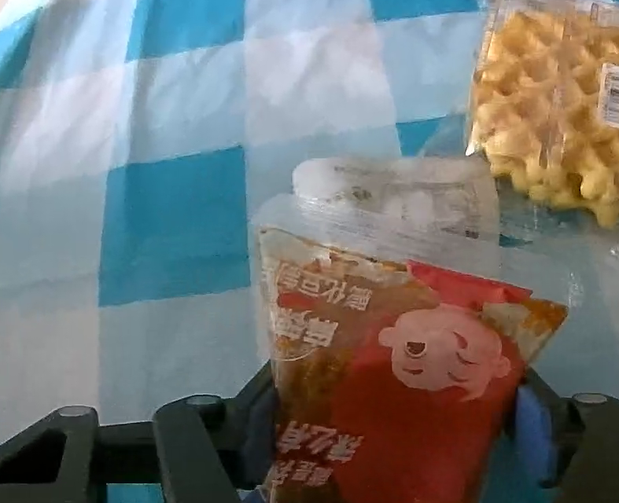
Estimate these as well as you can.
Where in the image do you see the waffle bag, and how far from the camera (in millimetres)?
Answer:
(x=583, y=116), 168 millimetres
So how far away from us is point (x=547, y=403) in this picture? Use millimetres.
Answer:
about 106 millimetres
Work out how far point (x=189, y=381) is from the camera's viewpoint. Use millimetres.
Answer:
about 180 millimetres
